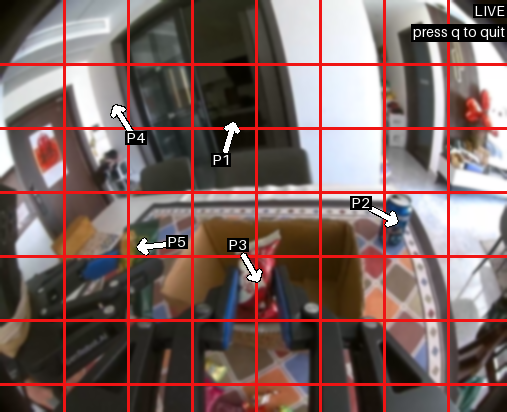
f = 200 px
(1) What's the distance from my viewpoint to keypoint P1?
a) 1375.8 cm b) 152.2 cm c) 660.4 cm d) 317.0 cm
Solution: d) 317.0 cm
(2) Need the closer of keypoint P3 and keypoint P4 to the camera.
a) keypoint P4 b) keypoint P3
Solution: b) keypoint P3
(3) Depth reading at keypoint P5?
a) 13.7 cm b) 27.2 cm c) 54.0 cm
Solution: a) 13.7 cm
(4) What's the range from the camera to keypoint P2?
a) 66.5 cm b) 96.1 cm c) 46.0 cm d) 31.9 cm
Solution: d) 31.9 cm
